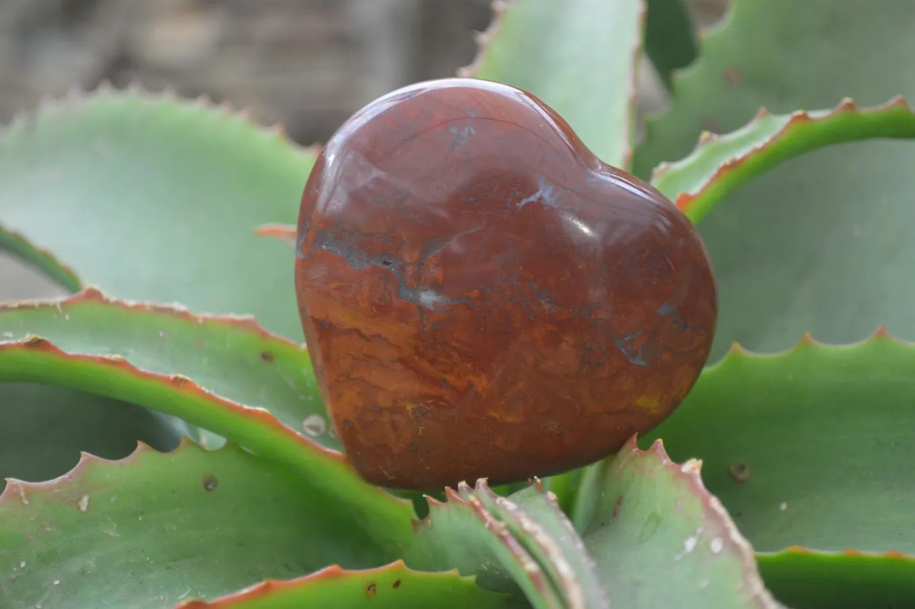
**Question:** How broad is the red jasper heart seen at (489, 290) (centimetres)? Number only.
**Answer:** 7.8

